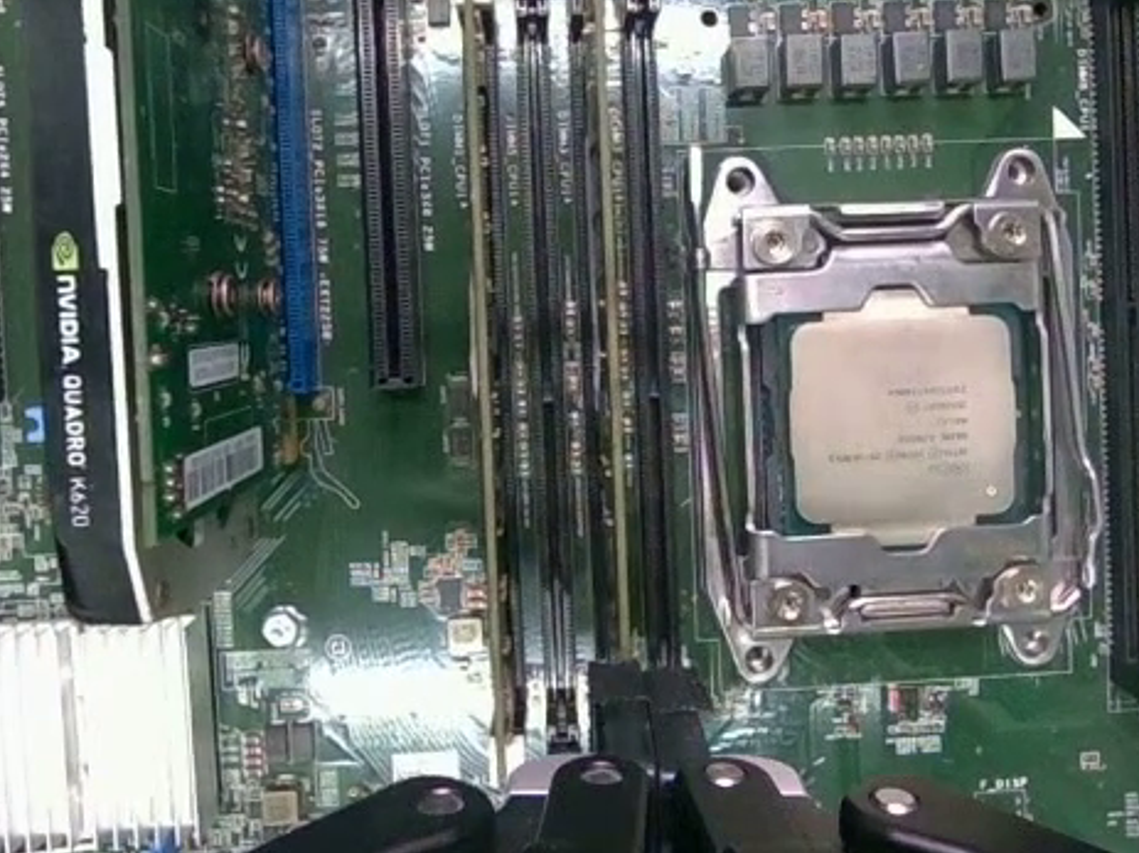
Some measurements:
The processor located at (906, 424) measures 0.044 m across.
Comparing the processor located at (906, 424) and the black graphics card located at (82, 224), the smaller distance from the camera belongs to the black graphics card.
